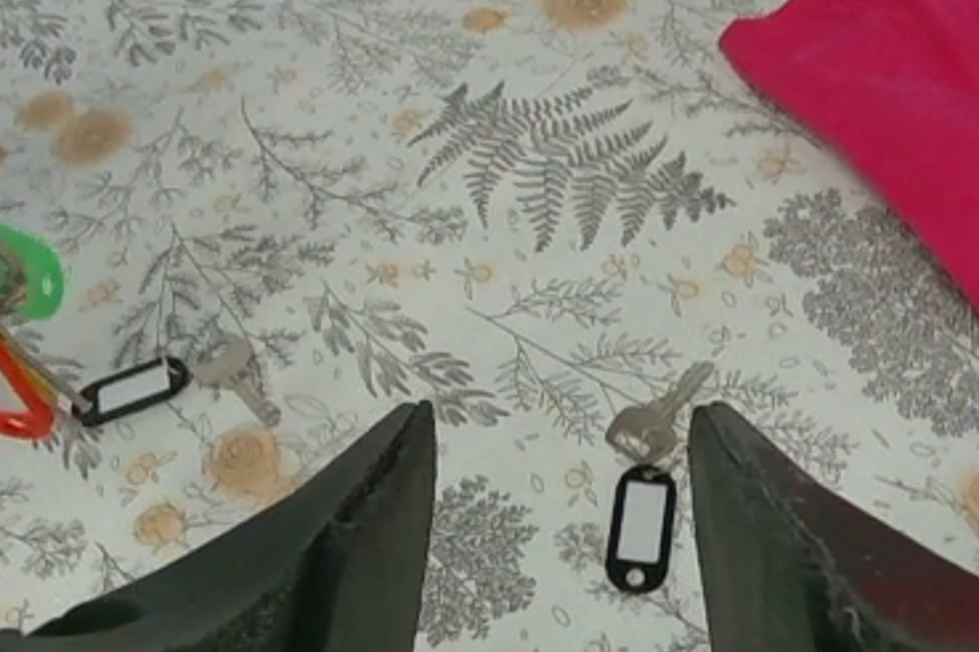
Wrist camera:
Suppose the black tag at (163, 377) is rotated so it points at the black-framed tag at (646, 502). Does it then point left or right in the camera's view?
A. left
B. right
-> B
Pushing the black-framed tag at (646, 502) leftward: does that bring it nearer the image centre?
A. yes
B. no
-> A
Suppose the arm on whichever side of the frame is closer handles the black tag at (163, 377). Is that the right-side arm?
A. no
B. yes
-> A
